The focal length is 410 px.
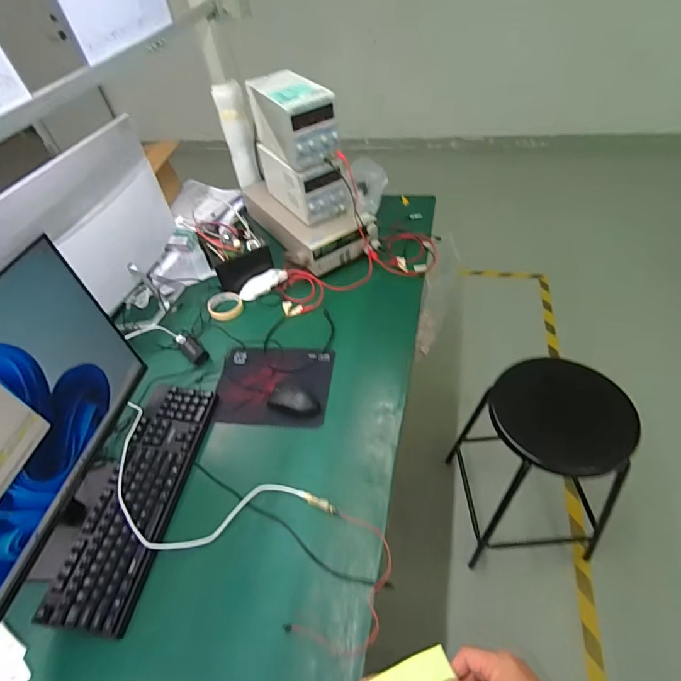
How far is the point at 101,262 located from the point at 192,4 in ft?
2.236

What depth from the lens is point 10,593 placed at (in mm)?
578

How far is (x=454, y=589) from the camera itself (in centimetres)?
129.0

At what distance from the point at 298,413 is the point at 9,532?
0.484m

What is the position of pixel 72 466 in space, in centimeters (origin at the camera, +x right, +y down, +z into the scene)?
(-44.1, 20.8, 67.6)

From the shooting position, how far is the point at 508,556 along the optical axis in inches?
49.45

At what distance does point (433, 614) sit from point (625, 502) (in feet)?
5.076

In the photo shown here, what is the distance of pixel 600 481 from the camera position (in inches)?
48.22

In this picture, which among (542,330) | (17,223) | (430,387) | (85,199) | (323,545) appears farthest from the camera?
(542,330)

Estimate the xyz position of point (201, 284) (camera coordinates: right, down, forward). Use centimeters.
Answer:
(-40.2, -16.1, 118.4)

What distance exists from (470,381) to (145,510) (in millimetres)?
1698

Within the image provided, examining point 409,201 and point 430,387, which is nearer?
point 409,201

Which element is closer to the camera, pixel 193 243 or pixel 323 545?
pixel 323 545

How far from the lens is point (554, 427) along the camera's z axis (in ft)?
3.312

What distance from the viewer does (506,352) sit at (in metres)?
2.079

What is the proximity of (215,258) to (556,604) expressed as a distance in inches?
54.02

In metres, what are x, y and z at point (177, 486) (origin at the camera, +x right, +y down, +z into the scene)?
(-0.303, 0.271, 0.761)

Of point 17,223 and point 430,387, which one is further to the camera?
point 430,387

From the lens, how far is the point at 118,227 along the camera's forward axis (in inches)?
41.57

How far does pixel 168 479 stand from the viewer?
0.761 meters

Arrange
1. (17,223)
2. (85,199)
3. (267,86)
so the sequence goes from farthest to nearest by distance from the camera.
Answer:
(267,86) > (85,199) > (17,223)

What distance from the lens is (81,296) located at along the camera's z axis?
2.261 feet

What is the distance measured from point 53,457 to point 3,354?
0.606ft
